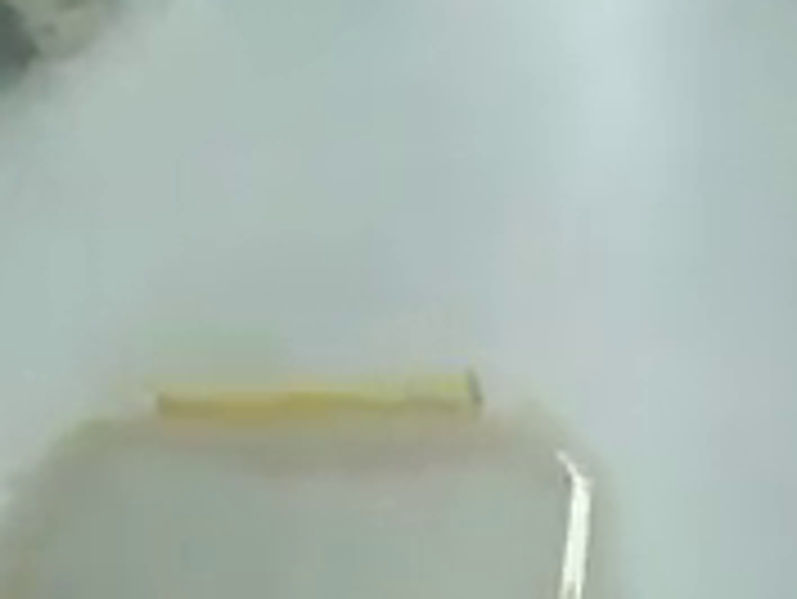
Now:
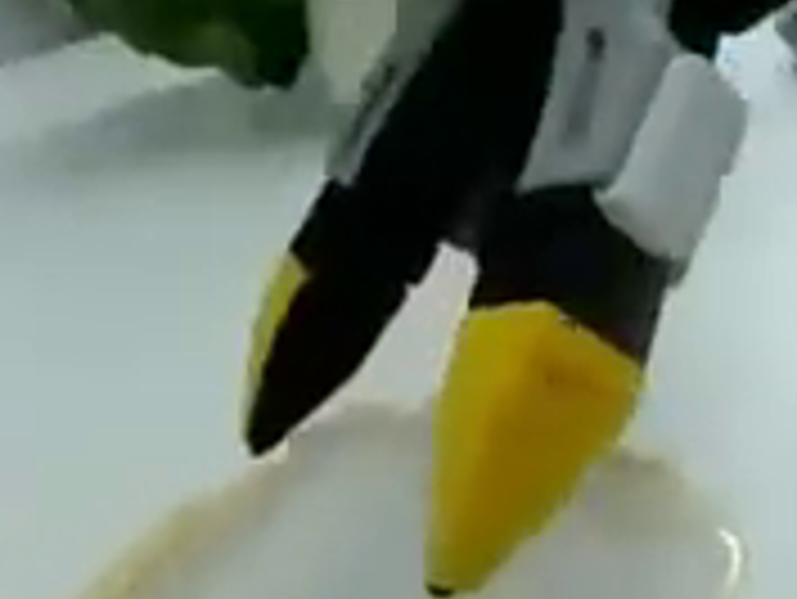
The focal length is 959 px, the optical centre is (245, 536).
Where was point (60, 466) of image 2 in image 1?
out of view
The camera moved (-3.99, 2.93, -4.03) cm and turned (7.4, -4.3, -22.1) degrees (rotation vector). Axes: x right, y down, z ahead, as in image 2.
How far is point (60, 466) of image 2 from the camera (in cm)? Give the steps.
Same point in image 1: out of view, so can't triangulate
Depth by eye ≈ 35.6 cm
